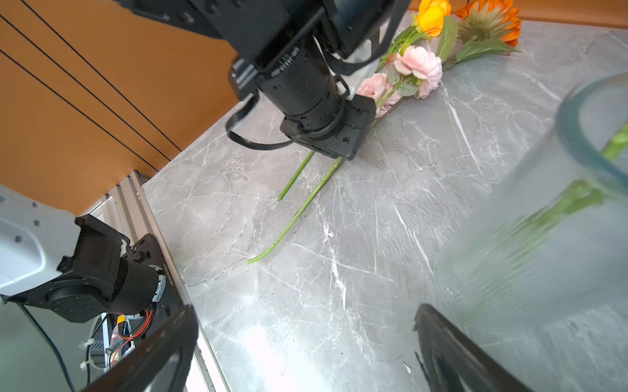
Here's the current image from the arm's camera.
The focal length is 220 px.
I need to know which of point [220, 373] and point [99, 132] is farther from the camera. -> Point [99, 132]
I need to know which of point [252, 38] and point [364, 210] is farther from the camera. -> Point [364, 210]
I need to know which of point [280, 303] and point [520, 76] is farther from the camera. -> Point [520, 76]
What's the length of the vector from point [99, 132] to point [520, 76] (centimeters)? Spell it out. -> Seventy-seven centimetres
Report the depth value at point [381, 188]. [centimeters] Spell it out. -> Thirty-one centimetres
